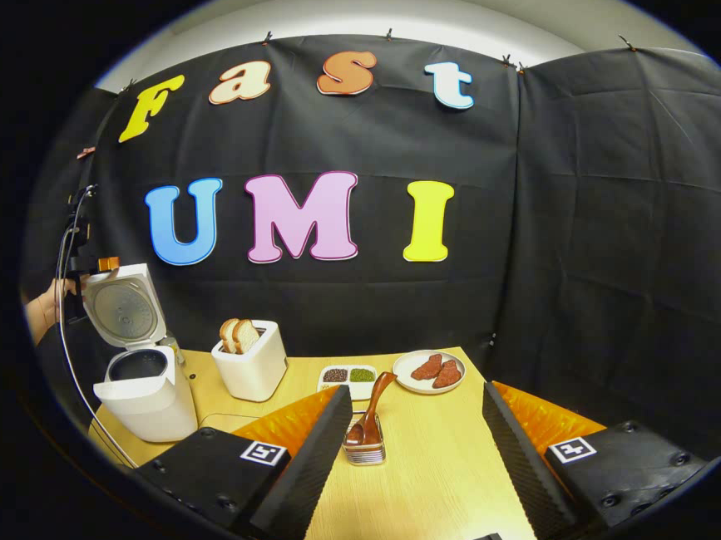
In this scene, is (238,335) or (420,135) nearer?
(238,335)

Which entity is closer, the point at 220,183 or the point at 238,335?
the point at 238,335

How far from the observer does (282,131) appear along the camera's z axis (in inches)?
29.91

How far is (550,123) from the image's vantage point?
65.8cm

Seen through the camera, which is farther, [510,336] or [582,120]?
[510,336]

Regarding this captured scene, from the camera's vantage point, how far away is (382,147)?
79.9 cm

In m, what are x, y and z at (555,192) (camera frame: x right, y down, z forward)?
(0.648, -0.311, 0.698)

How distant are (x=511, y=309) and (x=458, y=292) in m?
0.235

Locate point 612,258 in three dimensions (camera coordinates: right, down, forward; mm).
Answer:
(713, -38, 512)

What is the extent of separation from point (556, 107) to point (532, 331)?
3.251 ft

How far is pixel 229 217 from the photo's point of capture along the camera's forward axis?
0.807 meters

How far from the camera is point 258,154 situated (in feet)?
2.527

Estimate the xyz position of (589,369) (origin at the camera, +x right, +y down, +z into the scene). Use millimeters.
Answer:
(702, 373, 558)

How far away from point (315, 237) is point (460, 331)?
2.184 feet

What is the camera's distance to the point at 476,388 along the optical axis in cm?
57.0

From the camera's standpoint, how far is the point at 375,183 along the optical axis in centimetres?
82.4

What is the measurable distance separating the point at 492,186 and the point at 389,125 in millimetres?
452

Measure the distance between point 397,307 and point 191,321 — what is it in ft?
2.614

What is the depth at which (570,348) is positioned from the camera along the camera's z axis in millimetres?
641

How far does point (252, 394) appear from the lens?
1.842 feet

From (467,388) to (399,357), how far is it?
0.839 ft
